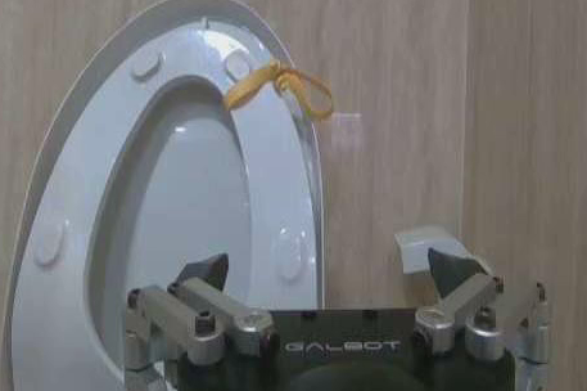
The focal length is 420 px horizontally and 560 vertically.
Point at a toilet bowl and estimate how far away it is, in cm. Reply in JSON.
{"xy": [154, 179], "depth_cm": 58.0}
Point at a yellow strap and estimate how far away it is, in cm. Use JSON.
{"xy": [287, 79], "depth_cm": 55.0}
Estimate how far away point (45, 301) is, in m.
0.49
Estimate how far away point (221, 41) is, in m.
0.59
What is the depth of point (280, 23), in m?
0.71
